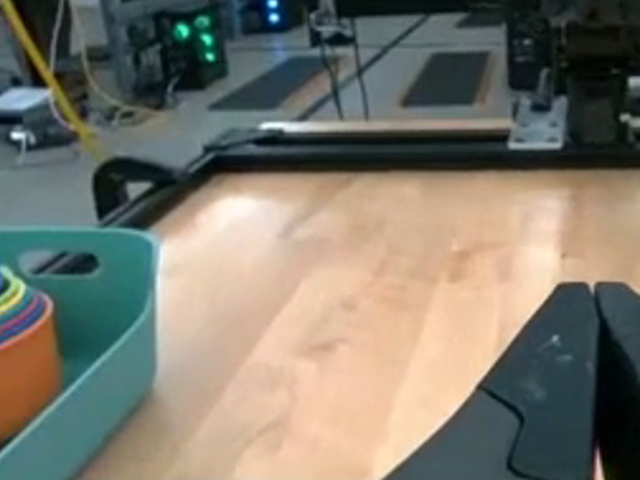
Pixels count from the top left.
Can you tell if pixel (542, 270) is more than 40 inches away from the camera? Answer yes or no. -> no
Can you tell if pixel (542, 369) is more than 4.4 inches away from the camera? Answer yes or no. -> no
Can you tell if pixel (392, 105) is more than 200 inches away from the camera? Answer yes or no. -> no
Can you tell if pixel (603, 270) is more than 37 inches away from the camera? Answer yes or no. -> no
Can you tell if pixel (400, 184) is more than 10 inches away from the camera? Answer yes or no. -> yes
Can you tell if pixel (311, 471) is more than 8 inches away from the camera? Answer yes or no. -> yes
